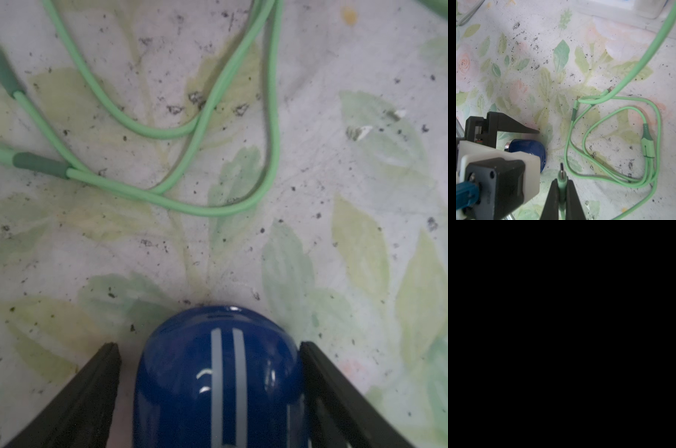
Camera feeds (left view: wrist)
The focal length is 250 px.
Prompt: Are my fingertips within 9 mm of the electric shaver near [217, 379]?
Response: no

